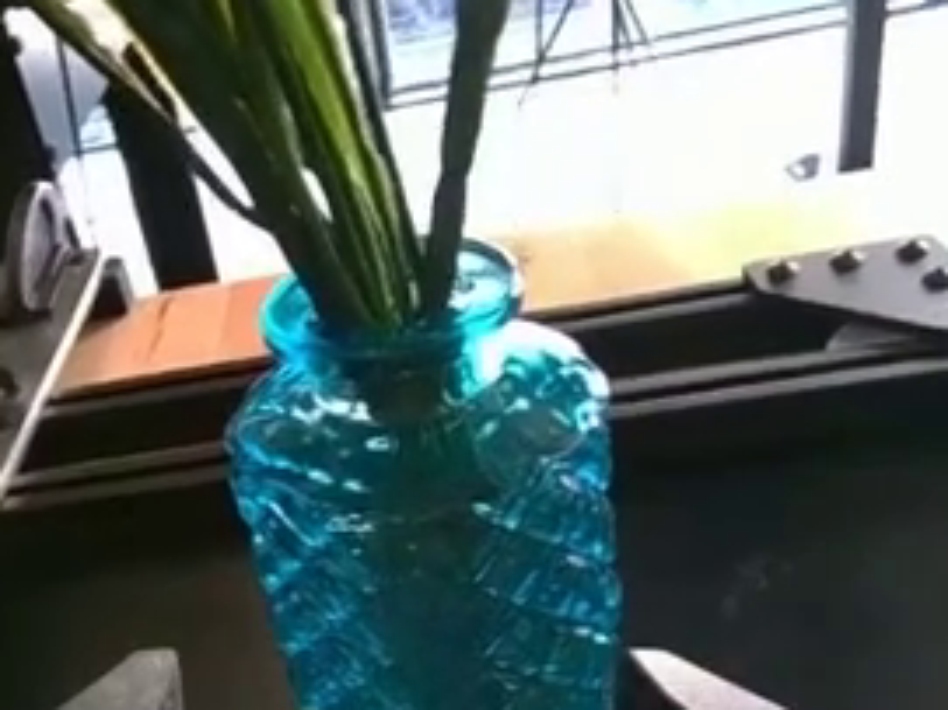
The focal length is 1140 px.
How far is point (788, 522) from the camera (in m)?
0.299
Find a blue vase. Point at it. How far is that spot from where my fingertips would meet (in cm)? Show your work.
Where the fingertips would meet: pixel (424, 699), depth ≈ 10.9 cm
Blue vase: pixel (421, 456), depth ≈ 14.8 cm
Forward = object depth − fingertip depth = 14.8 − 10.9 = 3.9 cm
Right of the fingertips ≈ 0.3 cm
Down from the fingertips ≈ -2.5 cm
Straight-line distance = √(forward² + right² + down²) = √(3.9² + 0.3² + (-2.5)²) = 4.6 cm
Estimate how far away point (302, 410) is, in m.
0.150
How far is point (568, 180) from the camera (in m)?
2.544
